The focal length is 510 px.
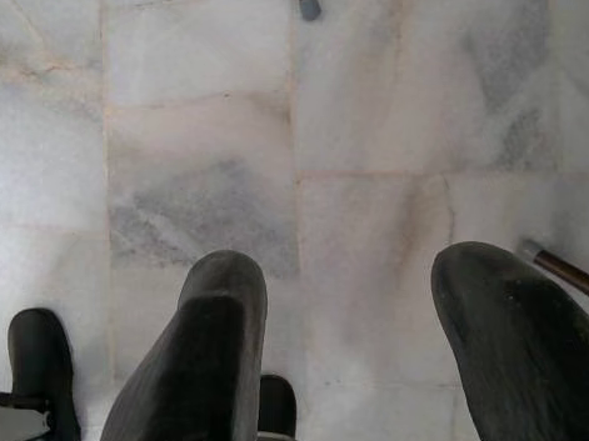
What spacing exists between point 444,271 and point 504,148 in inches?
26.52

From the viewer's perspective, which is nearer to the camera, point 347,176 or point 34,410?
point 34,410

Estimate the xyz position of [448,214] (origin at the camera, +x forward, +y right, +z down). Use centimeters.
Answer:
(69.2, 20.8, -0.8)

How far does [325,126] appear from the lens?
70.0 cm

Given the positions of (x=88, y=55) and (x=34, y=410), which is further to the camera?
(x=88, y=55)

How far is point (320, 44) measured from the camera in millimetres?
715

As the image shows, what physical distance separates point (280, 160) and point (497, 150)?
298 millimetres

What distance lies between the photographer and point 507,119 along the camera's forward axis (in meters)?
0.71

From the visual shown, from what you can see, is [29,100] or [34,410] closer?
[34,410]

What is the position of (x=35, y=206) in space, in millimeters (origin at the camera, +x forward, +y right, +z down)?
(672, -347, -18)

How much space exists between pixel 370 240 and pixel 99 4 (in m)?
0.50

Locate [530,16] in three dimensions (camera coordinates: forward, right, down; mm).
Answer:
(738, 334, -288)

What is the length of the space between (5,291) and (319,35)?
1.796 ft

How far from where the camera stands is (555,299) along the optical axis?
74 mm

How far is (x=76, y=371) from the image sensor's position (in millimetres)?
646

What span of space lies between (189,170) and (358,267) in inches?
10.29

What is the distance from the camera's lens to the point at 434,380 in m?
0.66

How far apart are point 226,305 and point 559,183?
29.00 inches

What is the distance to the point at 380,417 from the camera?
2.131 ft

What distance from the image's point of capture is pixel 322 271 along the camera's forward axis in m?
0.67

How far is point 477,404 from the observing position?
3.21 inches
